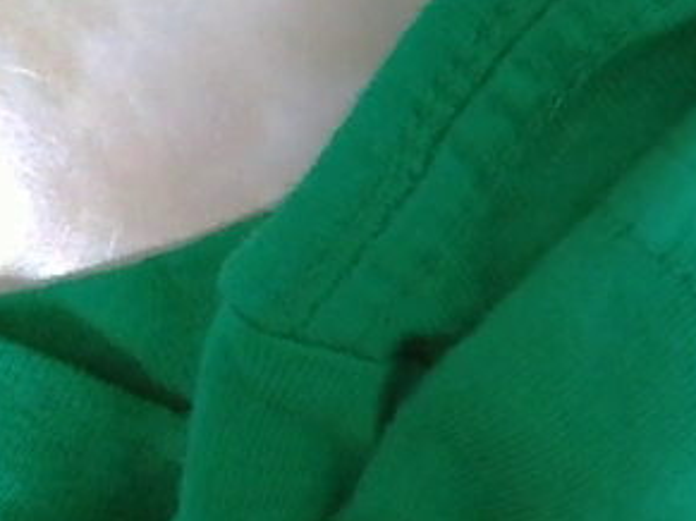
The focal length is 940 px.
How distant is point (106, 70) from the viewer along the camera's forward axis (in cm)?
9.2

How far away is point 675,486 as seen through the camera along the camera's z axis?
92 mm

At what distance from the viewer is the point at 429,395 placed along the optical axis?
9.1 centimetres

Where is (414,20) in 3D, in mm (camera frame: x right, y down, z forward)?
(6, -20, 84)

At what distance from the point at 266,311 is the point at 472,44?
0.099 ft

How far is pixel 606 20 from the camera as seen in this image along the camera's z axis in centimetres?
8.3

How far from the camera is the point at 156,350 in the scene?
0.097 meters

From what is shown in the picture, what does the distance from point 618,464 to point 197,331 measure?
0.045m

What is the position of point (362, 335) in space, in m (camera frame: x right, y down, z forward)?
(0.001, 0.007, 0.090)

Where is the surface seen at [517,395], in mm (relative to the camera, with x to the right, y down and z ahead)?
(17, 13, 90)

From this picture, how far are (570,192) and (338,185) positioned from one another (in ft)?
0.073

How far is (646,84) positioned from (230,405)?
4.9cm

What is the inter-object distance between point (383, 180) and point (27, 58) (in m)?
0.035

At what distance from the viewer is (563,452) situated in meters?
0.091

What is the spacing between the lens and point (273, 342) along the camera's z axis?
0.292ft

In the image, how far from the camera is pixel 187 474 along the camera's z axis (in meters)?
0.089

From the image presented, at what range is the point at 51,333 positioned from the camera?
9.8cm
